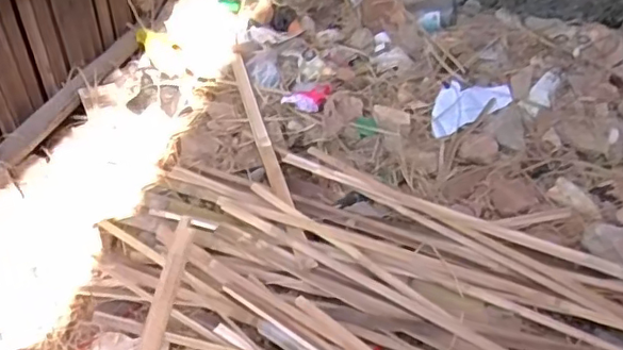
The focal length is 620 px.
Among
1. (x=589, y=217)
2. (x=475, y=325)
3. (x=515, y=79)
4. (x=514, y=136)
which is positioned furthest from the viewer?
(x=515, y=79)

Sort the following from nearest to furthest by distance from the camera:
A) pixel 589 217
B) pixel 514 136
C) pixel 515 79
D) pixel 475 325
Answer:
pixel 475 325, pixel 589 217, pixel 514 136, pixel 515 79

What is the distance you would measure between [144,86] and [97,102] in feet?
0.35

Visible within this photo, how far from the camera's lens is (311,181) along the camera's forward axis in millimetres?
1063

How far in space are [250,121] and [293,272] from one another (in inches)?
13.70

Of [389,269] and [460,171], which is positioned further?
[460,171]

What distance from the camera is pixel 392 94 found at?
1.21 meters

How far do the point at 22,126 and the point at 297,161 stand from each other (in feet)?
1.58

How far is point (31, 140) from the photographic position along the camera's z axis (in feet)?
3.43

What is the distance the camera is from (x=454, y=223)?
38.13 inches

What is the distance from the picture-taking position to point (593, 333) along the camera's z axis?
0.86 m

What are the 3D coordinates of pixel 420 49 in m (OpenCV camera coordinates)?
(0.227, -0.263, 1.315)

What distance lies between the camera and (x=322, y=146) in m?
1.11

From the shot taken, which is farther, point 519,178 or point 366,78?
point 366,78

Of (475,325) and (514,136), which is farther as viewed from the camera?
(514,136)

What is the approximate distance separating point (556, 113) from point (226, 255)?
2.259 ft

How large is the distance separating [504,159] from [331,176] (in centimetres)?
30.4

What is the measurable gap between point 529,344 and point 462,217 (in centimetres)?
21.2

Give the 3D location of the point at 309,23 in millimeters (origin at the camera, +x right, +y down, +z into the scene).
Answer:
(-5, -335, 1377)

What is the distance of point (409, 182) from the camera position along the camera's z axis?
3.418 ft

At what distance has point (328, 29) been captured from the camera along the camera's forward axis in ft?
4.50

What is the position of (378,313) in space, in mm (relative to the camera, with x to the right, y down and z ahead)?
(91, 188, 858)

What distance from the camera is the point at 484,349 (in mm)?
808
